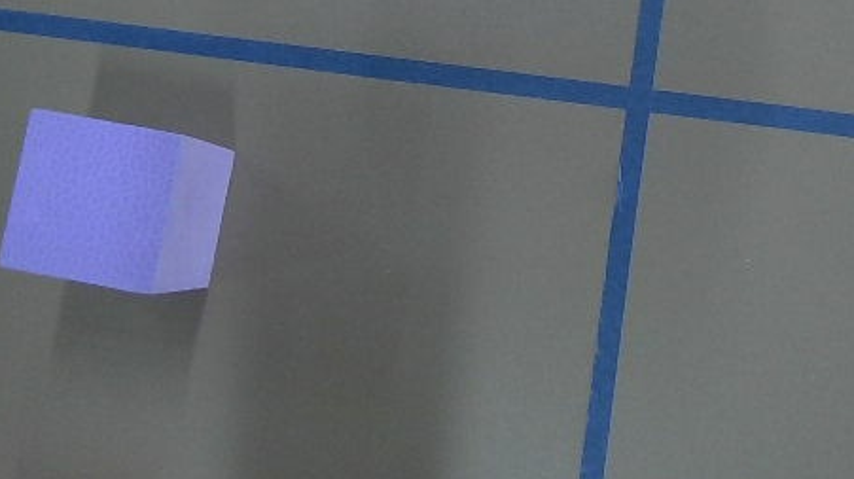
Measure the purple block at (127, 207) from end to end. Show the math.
True span ~ 7.9 cm
Edges: (15, 185), (218, 226)
Apparent span = sqrt((218 - 15)**2 + (226 - 185)**2) = 207 px
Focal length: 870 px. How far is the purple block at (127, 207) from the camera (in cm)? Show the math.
Distance = focal length * true span / apparent span = 870 * 7.9 / 207 = 33.2 cm
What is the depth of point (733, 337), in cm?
37.0
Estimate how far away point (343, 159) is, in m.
0.38
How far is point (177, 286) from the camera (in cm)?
34.4
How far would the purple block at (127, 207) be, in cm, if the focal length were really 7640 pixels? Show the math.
Distance = focal length * true span / apparent span = 7640 * 7.9 / 207 = 291.6 cm
